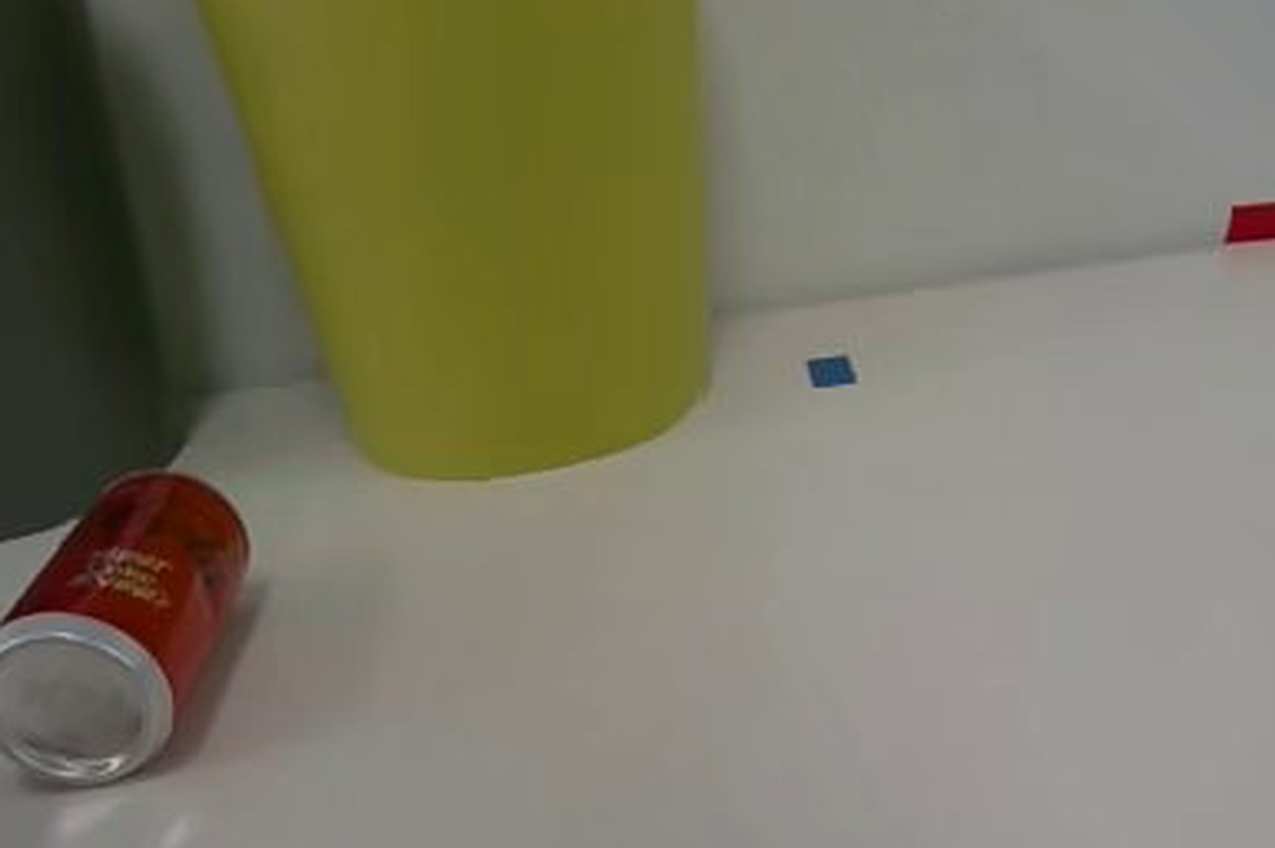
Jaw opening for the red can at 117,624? 0.053 meters
